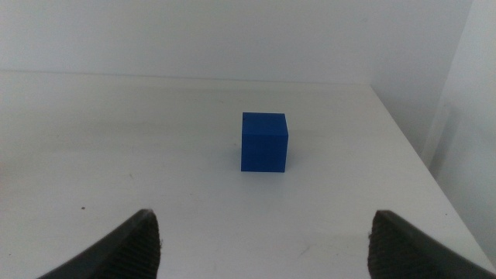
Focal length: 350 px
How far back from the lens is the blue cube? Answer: Around 38.0 cm.
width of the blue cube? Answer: Probably around 5.0 cm.
